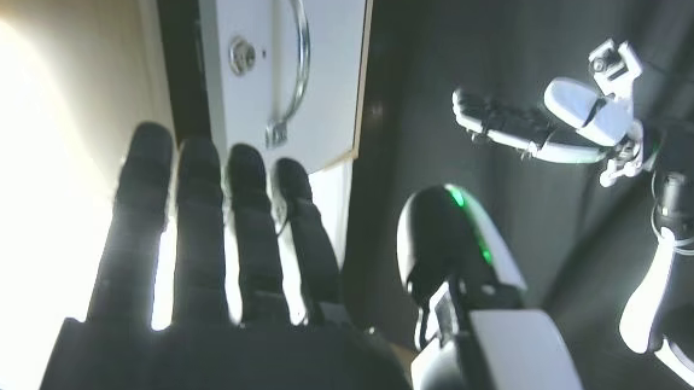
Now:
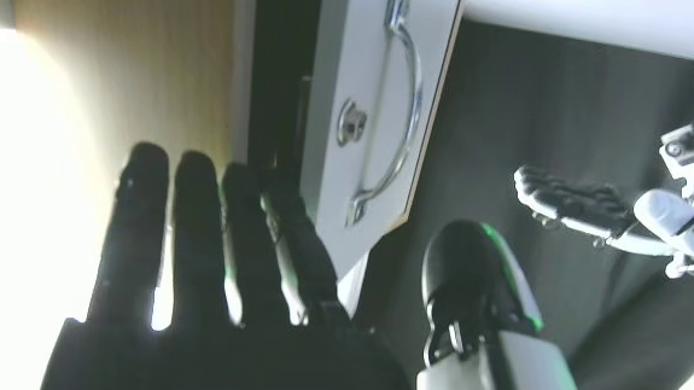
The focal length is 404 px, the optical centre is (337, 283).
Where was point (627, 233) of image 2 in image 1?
[547, 143]
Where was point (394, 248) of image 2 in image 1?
[376, 198]
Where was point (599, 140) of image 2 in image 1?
[559, 69]
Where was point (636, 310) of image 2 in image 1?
[608, 233]
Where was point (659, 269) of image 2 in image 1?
[626, 190]
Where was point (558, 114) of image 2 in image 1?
[518, 47]
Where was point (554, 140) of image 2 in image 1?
[517, 74]
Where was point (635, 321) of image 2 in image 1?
[608, 244]
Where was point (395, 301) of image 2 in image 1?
[382, 249]
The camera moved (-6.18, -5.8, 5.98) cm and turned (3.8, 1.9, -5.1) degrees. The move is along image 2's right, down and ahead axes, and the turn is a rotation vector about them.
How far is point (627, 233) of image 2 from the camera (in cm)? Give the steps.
Same point in image 1: (547, 143)
Lens distortion: small
With the camera's turn undone = (547, 143) rotated by (-3.8, -1.9, 5.1) degrees = (537, 192)
Disparity in x = 537 − 627 = -90 px
Pixels from centre = 537 − 337 = 200 px
Depth = (focal length × move right − pixels from centre × move ahead) / disparity = (404 × (-6.18) − 200 × 5.98) / (-90) = (-2496.72 − 1196) / (-90) = -3692.72 / (-90) = 41.0 cm
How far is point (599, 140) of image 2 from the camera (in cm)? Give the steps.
Same point in image 1: (559, 69)
Lens distortion: small
With the camera's turn undone = (559, 69) rotated by (-3.8, -1.9, 5.1) degrees = (552, 124)
Disparity in x = 552 − 599 = -47 px
Pixels from centre = 552 − 337 = 215 px
Depth = (focal length × move right − pixels from centre × move ahead) / disparity = (404 × (-6.18) − 215 × 5.98) / (-47) = (-2496.72 − 1285.7) / (-47) = -3782.42 / (-47) = 80.5 cm
